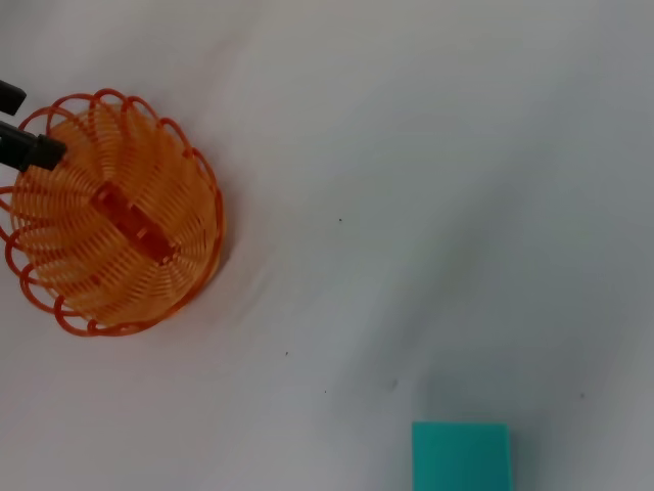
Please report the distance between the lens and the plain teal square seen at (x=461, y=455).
28.4 centimetres

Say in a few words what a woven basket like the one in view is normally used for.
Holding or carrying small items

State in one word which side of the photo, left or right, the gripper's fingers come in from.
Left

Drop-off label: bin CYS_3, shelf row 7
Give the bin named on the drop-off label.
Bin CYS_3

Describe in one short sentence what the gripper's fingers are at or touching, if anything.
The fingers are at the rim of the orange woven basket.

